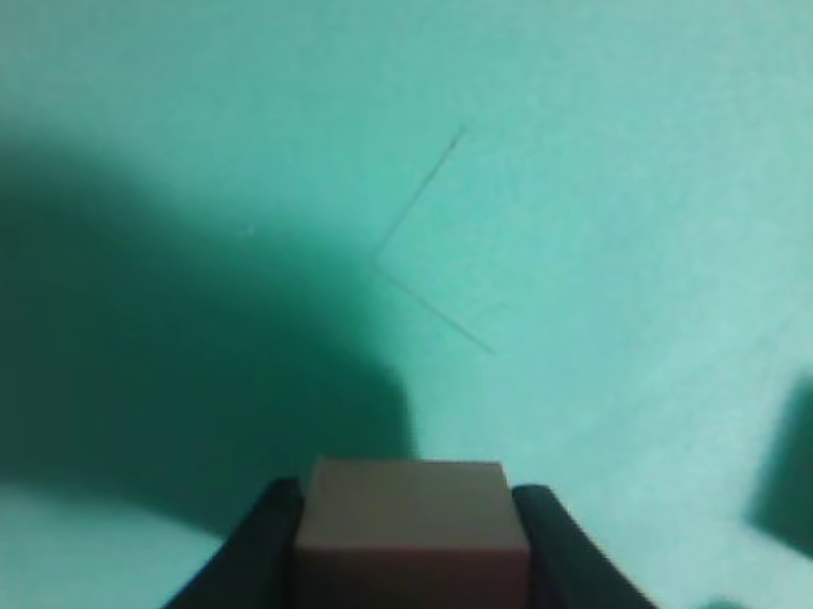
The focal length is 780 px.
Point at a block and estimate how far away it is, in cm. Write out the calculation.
Pixel: (410, 547)
Edges: (295, 589), (526, 589)
Apparent size = 526 - 295 = 231 px
Real size ≈ 3.0 cm
Distance = focal length * real size / apparent size = 780 * 3.0 / 231 = 10.1 cm
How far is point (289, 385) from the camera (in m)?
0.14
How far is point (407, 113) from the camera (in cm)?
13.8
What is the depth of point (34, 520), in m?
0.15
